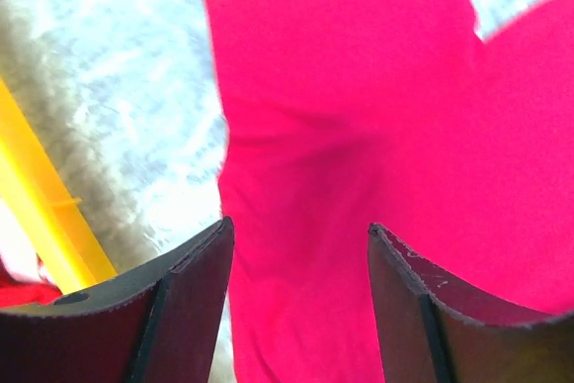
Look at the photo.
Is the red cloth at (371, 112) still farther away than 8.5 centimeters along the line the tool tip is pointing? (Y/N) Y.
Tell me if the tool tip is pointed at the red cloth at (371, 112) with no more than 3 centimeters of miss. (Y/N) N.
